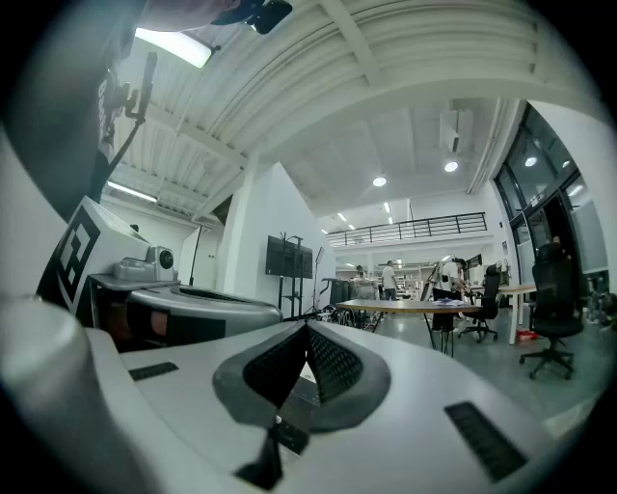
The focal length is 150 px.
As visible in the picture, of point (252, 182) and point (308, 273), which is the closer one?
point (252, 182)

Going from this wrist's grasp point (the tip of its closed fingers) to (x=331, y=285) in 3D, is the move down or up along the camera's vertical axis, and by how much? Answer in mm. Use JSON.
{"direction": "down", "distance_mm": 888}

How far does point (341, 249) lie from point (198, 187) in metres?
5.686

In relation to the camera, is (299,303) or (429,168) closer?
(299,303)

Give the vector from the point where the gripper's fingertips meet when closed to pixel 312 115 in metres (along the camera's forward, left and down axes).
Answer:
(1.037, -0.040, -1.380)

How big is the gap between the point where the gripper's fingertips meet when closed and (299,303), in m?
2.865

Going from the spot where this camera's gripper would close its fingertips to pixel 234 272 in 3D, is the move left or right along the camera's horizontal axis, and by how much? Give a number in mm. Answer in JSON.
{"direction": "left", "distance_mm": 674}

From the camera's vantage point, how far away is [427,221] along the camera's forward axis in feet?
16.324

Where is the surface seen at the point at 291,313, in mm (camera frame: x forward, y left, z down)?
(2584, 335, 1202)

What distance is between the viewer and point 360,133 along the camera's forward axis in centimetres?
389.5

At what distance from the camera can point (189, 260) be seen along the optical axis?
1.369m

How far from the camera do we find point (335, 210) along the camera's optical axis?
7418mm

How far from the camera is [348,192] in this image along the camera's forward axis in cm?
680.6

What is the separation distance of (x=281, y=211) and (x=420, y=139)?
17.274 feet

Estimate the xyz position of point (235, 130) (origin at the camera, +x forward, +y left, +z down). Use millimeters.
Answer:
(1369, 898, -1440)

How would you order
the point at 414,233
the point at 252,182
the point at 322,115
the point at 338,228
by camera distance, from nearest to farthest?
1. the point at 322,115
2. the point at 252,182
3. the point at 414,233
4. the point at 338,228

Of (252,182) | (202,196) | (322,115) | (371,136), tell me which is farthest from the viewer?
(371,136)

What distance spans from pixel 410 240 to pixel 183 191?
7.151 metres

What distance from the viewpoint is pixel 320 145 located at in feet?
14.842

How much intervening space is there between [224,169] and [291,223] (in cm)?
174.5

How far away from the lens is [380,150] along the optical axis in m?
4.360

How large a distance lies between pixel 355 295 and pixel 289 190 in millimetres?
2833

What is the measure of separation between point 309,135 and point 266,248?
1.880 meters

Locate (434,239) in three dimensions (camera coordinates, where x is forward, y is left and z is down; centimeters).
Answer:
(454.6, -476.0, -35.1)

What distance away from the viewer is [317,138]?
1.348 meters

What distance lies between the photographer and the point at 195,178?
2.118 meters

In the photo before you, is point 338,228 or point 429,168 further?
point 338,228
